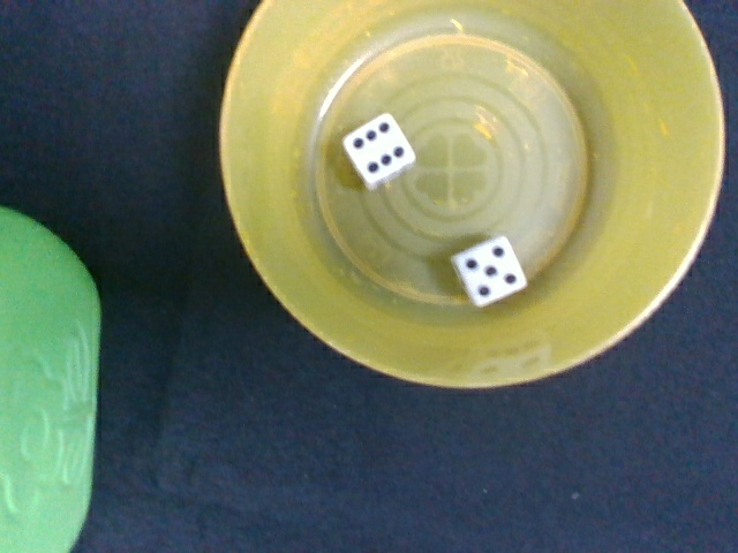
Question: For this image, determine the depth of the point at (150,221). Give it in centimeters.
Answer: Close to 21.8 centimeters.

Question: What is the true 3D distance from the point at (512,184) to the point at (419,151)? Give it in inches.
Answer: About 1.2 inches.

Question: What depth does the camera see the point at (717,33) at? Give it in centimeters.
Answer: Depth: 21.5 centimeters.

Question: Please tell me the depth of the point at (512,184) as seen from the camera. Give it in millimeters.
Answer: 216 millimeters.

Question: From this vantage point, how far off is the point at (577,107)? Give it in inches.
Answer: Somewhere near 8.4 inches.

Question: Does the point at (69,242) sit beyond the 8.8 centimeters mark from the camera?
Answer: Yes.

